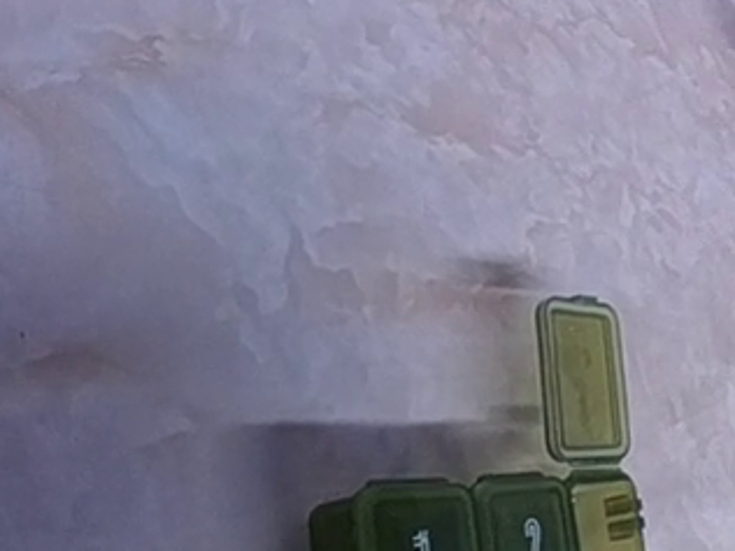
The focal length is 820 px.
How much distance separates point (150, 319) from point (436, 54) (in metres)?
0.13

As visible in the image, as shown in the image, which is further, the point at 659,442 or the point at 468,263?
the point at 659,442

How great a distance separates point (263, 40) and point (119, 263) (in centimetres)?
7.5

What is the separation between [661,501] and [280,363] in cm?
13.5

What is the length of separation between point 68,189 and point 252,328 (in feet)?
0.16

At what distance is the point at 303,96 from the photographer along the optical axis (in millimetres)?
204

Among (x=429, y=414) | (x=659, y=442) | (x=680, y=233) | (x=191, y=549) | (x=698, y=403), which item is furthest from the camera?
(x=680, y=233)

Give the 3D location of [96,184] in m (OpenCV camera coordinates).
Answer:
(-0.056, -0.019, 0.163)

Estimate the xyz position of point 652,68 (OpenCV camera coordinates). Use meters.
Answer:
(0.119, -0.087, 0.322)

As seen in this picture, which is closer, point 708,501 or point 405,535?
point 405,535

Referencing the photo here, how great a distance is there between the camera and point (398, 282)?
0.20 meters

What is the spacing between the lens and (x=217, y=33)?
19.5 cm

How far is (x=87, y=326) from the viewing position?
153mm

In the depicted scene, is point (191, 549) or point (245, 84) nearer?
point (191, 549)

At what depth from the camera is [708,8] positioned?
1.281 feet

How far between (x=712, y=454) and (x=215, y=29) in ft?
0.68

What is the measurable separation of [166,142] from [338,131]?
1.91 inches

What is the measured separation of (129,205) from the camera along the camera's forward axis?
16.6 cm

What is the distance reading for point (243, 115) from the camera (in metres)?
0.19

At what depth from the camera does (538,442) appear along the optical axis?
21.2 centimetres

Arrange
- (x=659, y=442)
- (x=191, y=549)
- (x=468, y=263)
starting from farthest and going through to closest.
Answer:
(x=659, y=442) > (x=468, y=263) > (x=191, y=549)

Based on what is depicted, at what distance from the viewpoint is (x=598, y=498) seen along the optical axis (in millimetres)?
187

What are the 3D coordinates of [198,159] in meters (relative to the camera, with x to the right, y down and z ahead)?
(-0.037, -0.026, 0.180)
